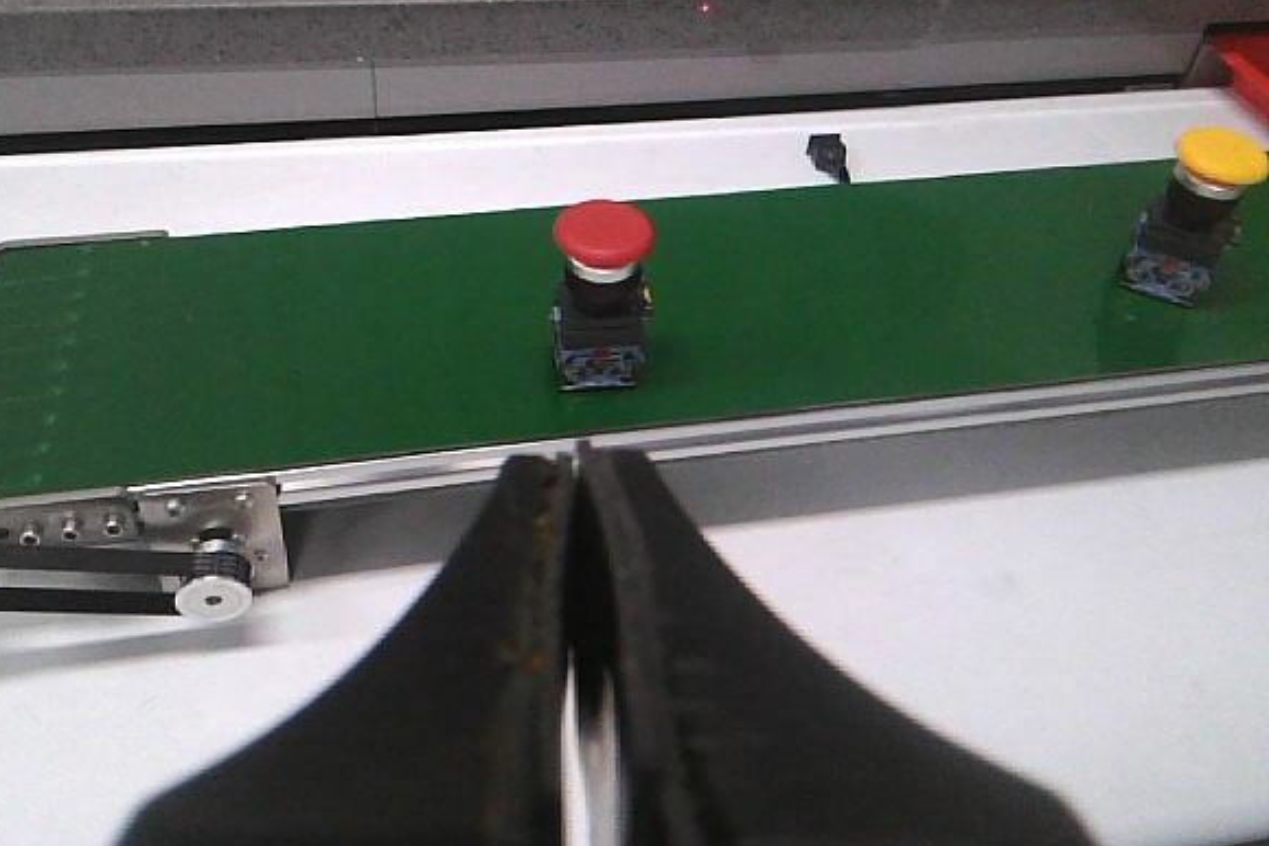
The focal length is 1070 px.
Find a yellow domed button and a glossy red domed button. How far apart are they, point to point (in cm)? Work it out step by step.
Yellow domed button: pixel (1217, 154), depth ≈ 45.7 cm
Glossy red domed button: pixel (608, 235), depth ≈ 40.8 cm
Difference across the image ≈ 26.1 cm
Depth difference = 45.7 − 40.8 = 4.9 cm
Total distance = √(difference across the image² + depth difference²) = √(26.1² + 4.9²) = 26.6 cm
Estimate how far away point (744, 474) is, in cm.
49.8
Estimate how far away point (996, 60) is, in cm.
74.7
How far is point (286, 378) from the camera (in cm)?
44.0
